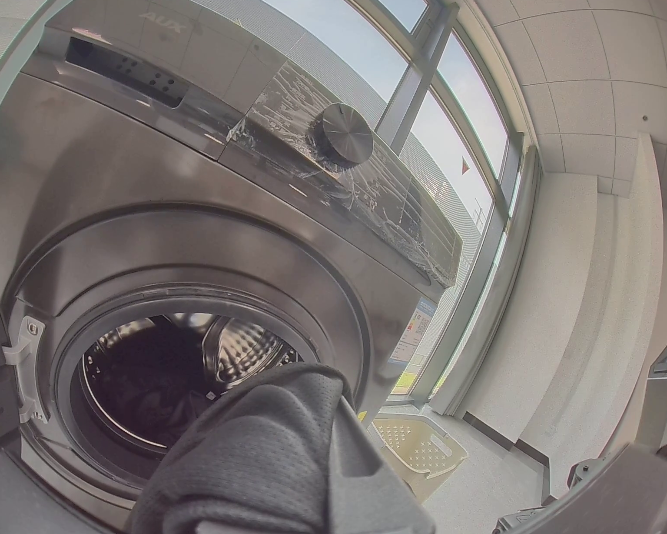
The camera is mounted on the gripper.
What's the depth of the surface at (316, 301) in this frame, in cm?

23.6 centimetres

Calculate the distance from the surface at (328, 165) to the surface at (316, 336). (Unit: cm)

17.8 centimetres

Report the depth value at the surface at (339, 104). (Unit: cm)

18.0 centimetres

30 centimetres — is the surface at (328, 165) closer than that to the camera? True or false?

true

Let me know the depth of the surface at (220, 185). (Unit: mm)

153 millimetres

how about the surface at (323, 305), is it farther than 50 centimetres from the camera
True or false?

false

